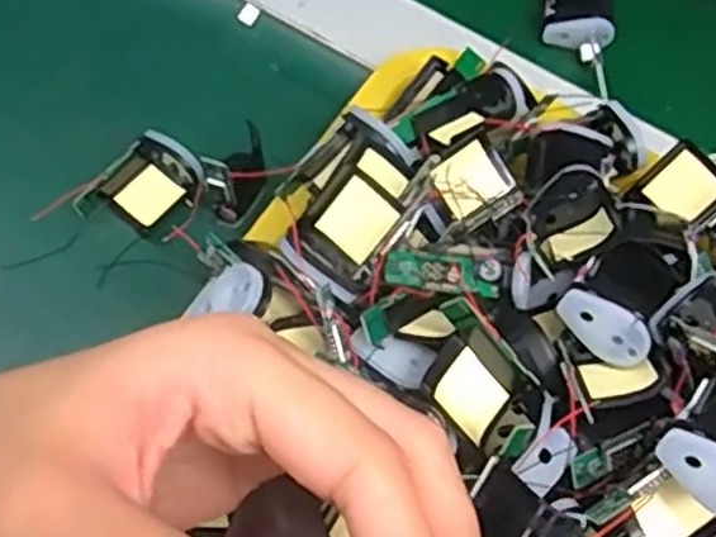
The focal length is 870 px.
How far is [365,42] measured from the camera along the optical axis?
46.0cm

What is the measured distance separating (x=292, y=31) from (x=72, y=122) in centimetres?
12.0

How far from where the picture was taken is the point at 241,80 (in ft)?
1.494

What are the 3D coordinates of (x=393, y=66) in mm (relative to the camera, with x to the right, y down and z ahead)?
(17, -94, 419)

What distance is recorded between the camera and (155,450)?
6.32 inches

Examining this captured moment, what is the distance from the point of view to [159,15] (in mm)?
471

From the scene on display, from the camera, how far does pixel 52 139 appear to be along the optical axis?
0.443 metres

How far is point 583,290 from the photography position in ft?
1.026

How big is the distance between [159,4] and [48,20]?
5.7 centimetres

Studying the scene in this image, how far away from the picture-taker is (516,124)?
392 millimetres

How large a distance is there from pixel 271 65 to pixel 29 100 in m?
0.122

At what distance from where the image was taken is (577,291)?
1.029ft

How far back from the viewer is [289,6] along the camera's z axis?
0.467 m

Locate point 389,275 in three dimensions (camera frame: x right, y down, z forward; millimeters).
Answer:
(12, 3, 326)

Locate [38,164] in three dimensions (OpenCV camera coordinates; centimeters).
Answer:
(-15.5, -5.0, 43.6)

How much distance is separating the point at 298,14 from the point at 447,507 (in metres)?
0.358
